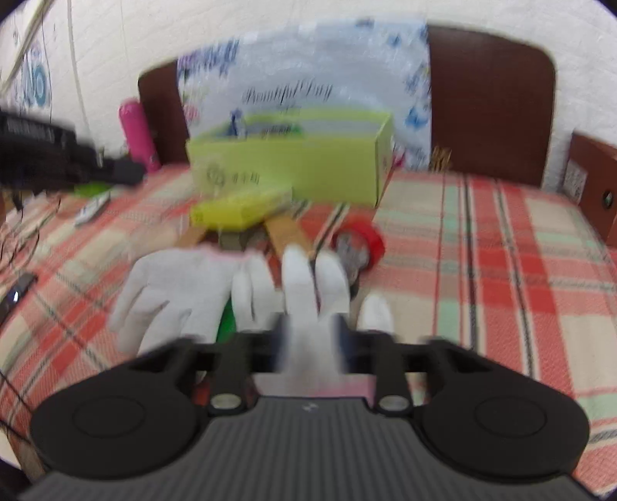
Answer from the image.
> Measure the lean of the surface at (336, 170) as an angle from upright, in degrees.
2
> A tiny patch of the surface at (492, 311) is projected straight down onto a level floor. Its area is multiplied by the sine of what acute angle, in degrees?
90
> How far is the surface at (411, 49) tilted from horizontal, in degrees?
87
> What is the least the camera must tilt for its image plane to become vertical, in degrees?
38
